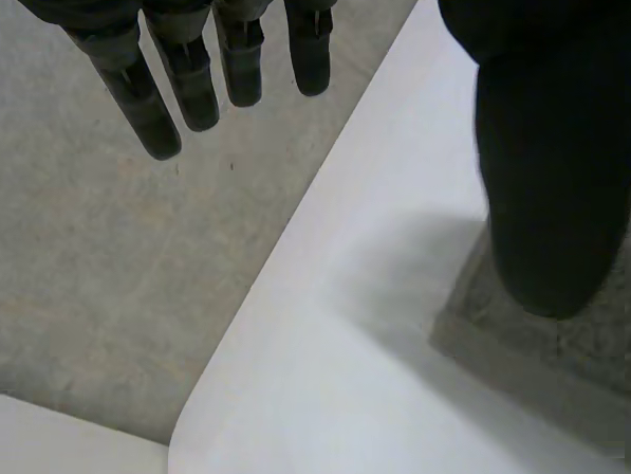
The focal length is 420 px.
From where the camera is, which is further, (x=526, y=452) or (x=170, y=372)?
(x=170, y=372)

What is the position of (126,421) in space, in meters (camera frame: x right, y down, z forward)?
(-0.244, 0.238, 0.531)

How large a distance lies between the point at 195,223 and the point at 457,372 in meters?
0.41

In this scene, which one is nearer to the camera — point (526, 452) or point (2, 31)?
point (526, 452)

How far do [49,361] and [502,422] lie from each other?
522 millimetres

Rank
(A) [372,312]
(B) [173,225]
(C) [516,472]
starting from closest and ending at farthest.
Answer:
1. (C) [516,472]
2. (A) [372,312]
3. (B) [173,225]

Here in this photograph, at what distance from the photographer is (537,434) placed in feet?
0.45

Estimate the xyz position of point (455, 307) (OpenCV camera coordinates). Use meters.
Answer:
(0.069, 0.035, 0.203)

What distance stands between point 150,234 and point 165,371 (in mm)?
181

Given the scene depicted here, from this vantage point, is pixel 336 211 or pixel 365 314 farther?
pixel 336 211

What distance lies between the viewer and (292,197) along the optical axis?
0.56 metres

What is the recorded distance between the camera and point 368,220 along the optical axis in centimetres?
34.0

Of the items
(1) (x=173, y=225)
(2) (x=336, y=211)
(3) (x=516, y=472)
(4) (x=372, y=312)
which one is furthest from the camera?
(1) (x=173, y=225)

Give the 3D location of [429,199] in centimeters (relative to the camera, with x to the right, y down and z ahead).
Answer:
(7.6, -2.5, 27.5)

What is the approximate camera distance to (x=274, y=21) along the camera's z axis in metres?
0.51

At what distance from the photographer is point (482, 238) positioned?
8.27 inches

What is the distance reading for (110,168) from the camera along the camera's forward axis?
0.48 m

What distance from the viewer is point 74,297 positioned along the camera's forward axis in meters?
0.49

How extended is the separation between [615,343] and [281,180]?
0.45 m

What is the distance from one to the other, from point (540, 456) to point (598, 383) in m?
0.03

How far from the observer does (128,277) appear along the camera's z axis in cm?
50.7

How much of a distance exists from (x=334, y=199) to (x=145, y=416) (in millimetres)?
378

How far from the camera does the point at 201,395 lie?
1.652ft
